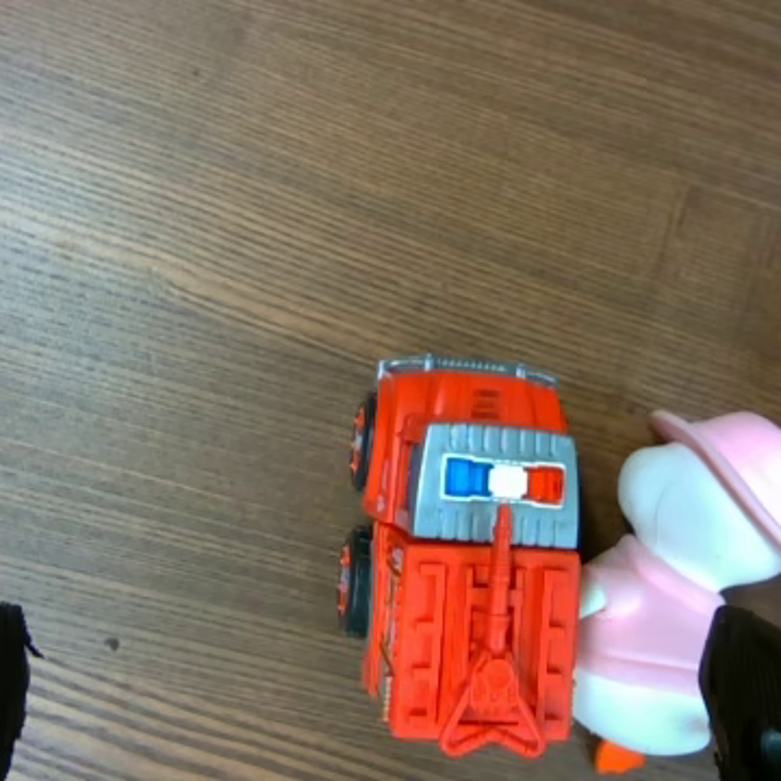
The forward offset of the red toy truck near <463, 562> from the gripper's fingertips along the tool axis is 0.062 m.
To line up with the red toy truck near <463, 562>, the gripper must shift right.
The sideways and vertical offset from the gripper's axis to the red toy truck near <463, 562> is 0.023 m right and 0.038 m down.
